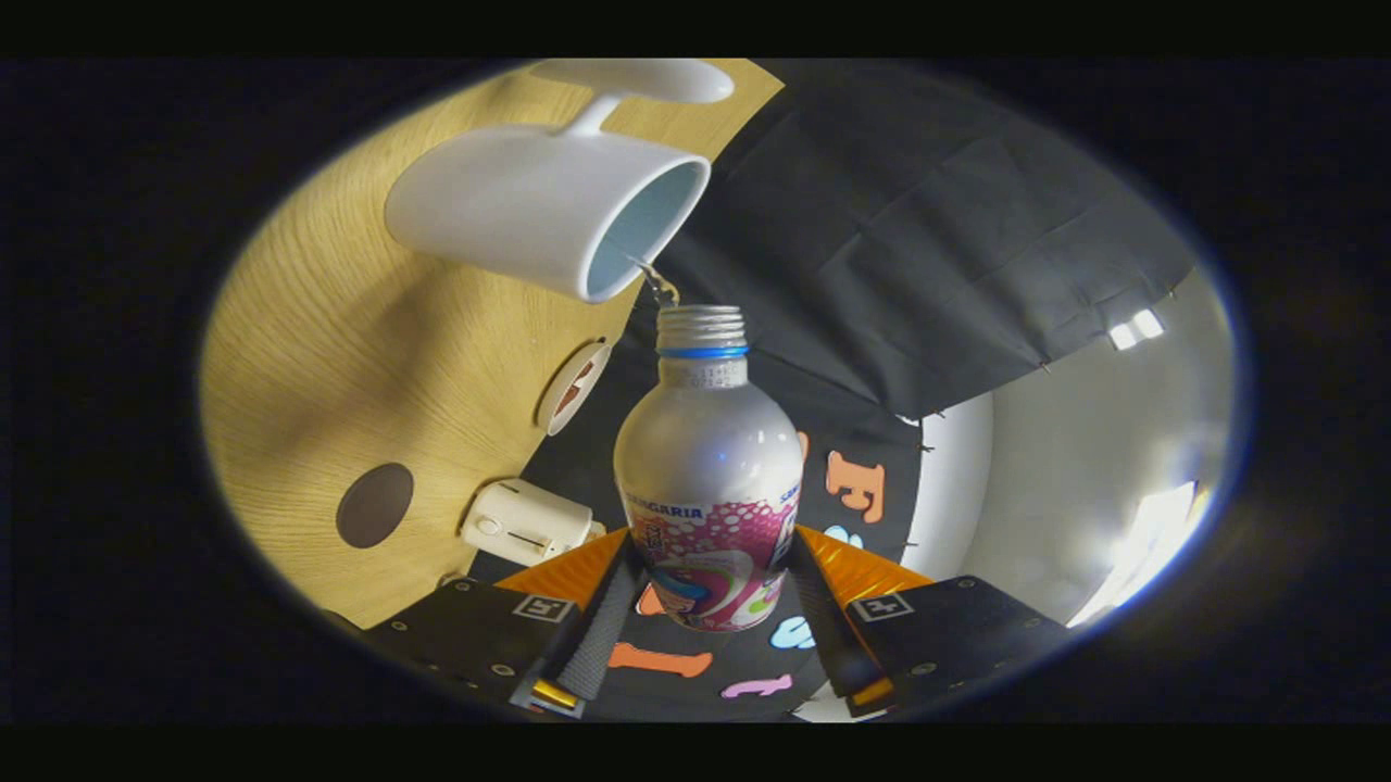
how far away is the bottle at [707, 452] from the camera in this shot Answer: 0.096 m
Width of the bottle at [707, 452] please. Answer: 0.059 m
